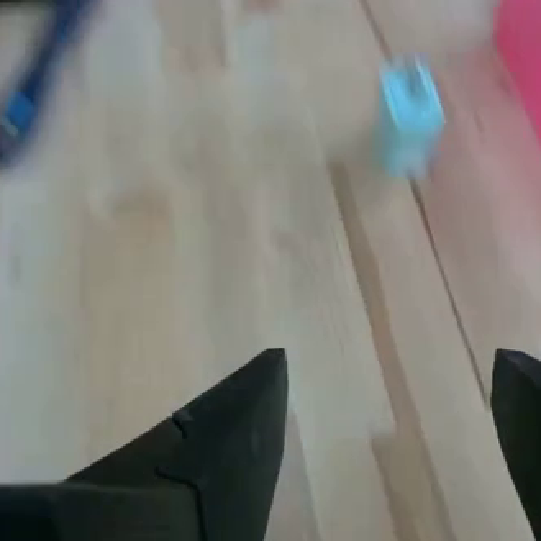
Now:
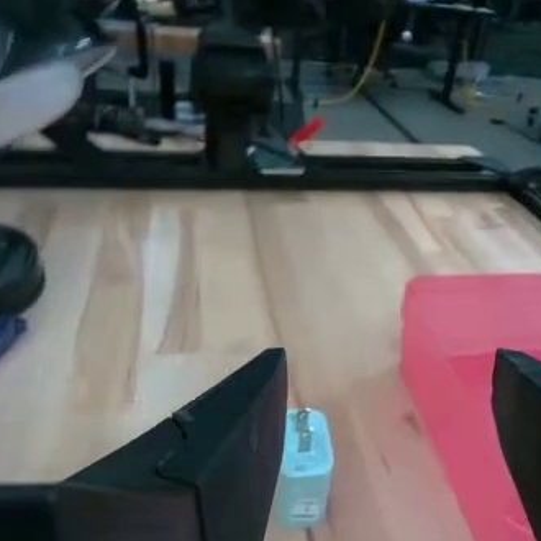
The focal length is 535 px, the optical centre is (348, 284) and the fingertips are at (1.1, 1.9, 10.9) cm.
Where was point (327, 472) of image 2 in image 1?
[430, 131]
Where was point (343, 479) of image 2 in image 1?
[444, 140]
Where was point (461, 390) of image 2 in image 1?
out of view
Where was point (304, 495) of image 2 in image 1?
[410, 146]
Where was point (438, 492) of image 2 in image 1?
[530, 154]
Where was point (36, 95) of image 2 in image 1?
out of view
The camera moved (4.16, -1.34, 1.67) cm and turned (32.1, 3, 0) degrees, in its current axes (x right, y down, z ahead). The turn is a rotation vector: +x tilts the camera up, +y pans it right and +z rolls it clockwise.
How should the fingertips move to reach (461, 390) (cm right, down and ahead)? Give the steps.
In image 1: out of view, so can't triangulate
Estimated depth ≈ 27.7 cm
Right of the camera = (x - centre x) × depth / focal length = (461 - 348) × 27.7 / 535 = 5.9 cm
Down from the camera = (y - centre y) × depth / focal length = (390 - 284) × 27.7 / 535 = 5.5 cm
From the fingertips = (right, down, depth) - fingertips = (5.9, 5.5, 27.7) - (1.1, 1.9, 10.9) = (4.8, 3.6, 16.8) cm
Is that point where the fingertips would close? no
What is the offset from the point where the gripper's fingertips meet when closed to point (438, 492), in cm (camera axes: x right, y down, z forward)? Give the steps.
In image 1: (530, 154)
Lens distortion: small
With the camera's turn undone = (530, 154) rotated by (-32.1, -3, 0) degrees = (503, 462)
Parallax in x = 503 - 438 = 65 px
Pixels from centre = 503 - 348 = 155 px
Depth = (focal length × move right - pixels from centre × move ahead) / parallax = (535 × 4.16 - 155 × 1.67) / 65 = (2225.6 - 258.85) / 65 = 1966.75 / 65 = 30.3 cm
Right of the camera = (x - centre x) × depth / focal length = (438 - 348) × 30.3 / 535 = 5.1 cm
Down from the camera = (y - centre y) × depth / focal length = (492 - 284) × 30.3 / 535 = 11.8 cm
From the fingertips = (right, down, depth) - fingertips = (5.1, 11.8, 30.3) - (1.1, 1.9, 10.9) = (4.0, 9.9, 19.4) cm
Is that point where the fingertips would close? no
